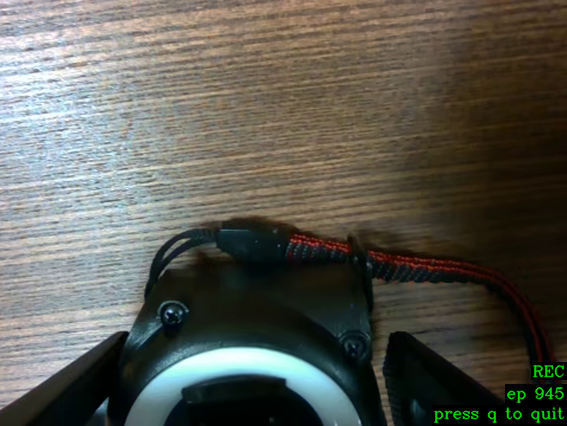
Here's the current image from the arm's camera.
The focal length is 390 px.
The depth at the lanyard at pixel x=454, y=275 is 9.9 centimetres.
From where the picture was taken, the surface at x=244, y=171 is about 9.3 centimetres away.
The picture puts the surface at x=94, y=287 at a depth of 9.7 centimetres.
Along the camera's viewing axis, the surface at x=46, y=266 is 9.5 centimetres out.
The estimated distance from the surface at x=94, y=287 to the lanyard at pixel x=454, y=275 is 9.2 centimetres.
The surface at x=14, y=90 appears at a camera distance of 8.7 centimetres.
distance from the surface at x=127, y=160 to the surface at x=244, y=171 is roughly 2.9 centimetres
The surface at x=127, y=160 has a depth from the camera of 9.1 centimetres.
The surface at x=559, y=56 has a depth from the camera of 9.2 centimetres.
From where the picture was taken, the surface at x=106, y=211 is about 9.3 centimetres away.
